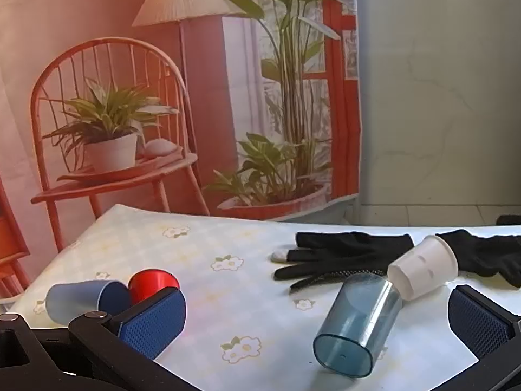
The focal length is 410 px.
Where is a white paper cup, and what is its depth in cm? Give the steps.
Position in the image: (427, 266)
Endpoints: (409, 250), (437, 287)
Span in the image = sqrt((437 - 409)^2 + (287 - 250)^2) = 46 px
Physical span ≈ 5.6 cm
Distance from the camera = focal length * physical span / span in the image = 410 * 5.6 / 46 = 49.9 cm
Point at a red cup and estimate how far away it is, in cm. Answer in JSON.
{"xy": [144, 281], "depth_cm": 43.4}
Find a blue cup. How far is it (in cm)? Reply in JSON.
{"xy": [69, 301], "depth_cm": 40.5}
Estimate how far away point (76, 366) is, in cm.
7.7
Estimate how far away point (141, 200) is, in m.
1.009
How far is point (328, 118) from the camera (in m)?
1.165
